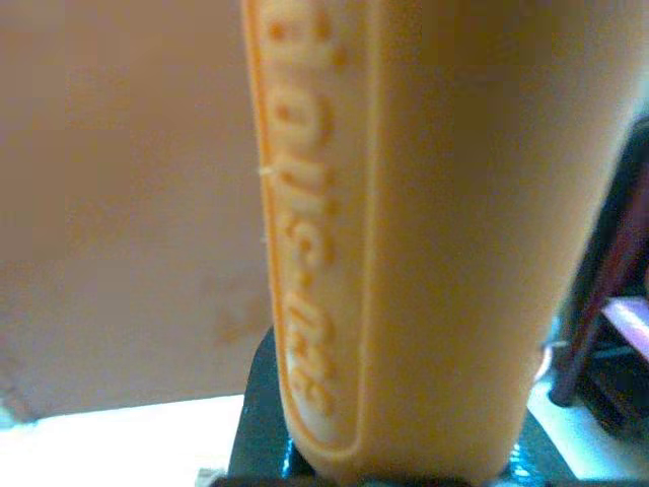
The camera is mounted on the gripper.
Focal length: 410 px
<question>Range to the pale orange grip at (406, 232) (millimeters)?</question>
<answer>Approx. 49 mm</answer>
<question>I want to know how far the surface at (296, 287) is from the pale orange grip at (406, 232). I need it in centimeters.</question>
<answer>Approx. 2.0 cm</answer>
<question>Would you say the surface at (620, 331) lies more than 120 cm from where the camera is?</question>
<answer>No</answer>
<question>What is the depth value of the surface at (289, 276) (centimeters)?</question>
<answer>Approx. 6.2 cm</answer>
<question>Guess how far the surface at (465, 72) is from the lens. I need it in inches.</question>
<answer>Approx. 1.6 in</answer>
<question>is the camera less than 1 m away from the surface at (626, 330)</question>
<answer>Yes</answer>
